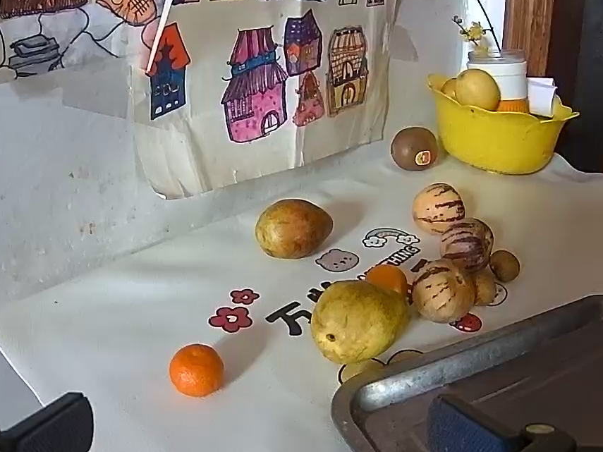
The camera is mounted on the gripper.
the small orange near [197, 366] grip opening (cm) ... 3.4
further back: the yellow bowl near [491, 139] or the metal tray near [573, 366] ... yellow bowl
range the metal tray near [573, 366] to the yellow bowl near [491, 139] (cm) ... 36.0
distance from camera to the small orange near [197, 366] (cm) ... 31.2
